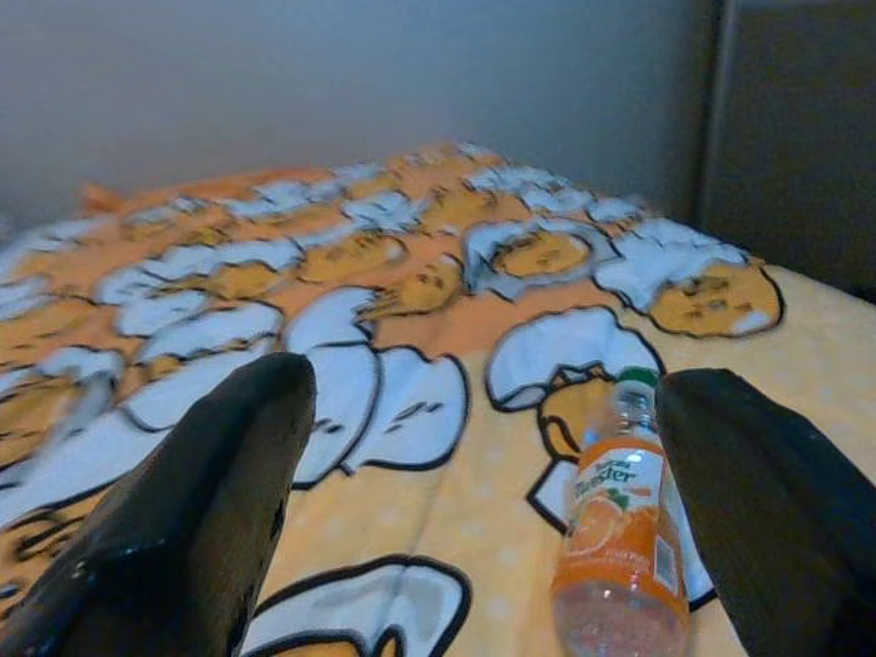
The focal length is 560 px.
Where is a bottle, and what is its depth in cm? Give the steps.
Pixel: (624, 541)
Endpoints: (566, 529), (674, 518)
Size in pixels = sqrt((674 - 566)**2 + (529 - 518)**2) = 109 px
Real size ~ 4.8 cm
Distance from the camera = focal length * real size / size in pixels = 560 * 4.8 / 109 = 24.7 cm
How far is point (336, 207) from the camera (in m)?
0.867
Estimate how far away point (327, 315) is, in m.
0.523
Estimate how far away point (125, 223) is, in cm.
92.2
